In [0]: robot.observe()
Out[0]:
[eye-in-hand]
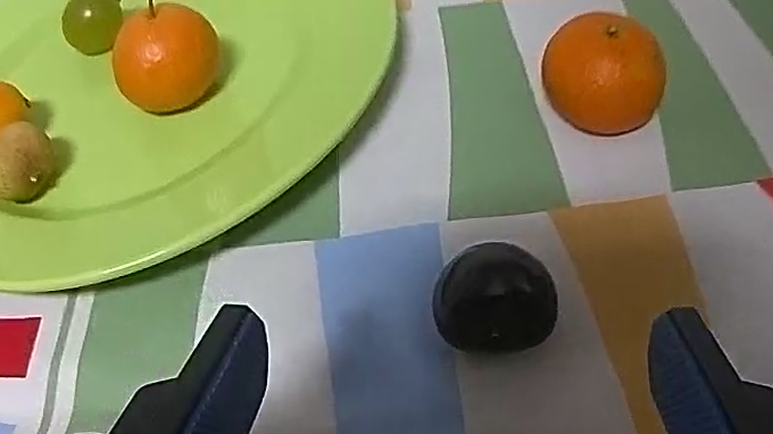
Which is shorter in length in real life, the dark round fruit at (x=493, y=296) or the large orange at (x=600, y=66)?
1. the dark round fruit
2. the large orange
1
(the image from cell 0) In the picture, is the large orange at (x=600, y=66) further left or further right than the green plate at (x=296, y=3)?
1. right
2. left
1
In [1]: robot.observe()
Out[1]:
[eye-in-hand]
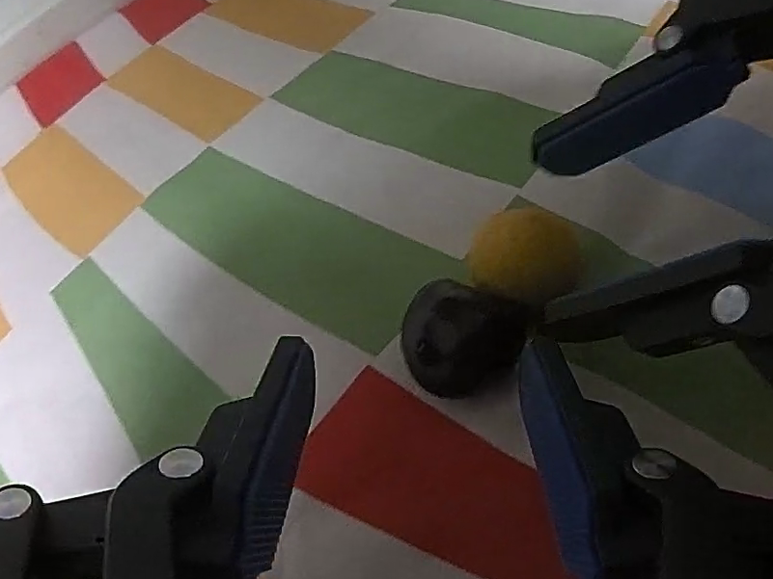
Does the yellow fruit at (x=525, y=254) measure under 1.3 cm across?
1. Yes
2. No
2
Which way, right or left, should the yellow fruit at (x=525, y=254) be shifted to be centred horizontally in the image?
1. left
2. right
1
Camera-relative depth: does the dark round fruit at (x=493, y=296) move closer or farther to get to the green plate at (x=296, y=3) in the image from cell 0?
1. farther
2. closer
1
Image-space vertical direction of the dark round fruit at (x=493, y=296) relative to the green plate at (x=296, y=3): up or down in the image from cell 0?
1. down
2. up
1
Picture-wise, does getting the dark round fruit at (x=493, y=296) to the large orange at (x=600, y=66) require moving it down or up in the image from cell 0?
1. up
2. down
1
